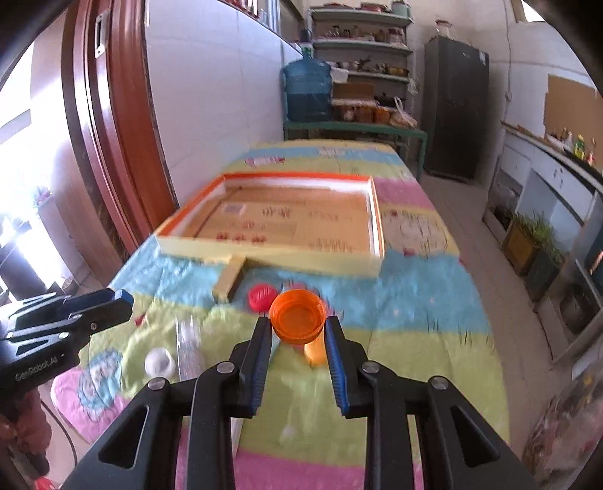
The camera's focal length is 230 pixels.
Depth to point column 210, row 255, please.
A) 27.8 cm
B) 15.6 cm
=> A
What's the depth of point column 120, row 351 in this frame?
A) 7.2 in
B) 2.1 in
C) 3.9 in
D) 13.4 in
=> A
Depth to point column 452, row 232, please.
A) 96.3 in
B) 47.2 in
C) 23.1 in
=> B
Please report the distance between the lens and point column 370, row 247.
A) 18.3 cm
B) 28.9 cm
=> B
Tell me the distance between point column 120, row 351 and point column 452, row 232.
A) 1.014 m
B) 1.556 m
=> B
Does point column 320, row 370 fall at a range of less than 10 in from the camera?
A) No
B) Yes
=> B
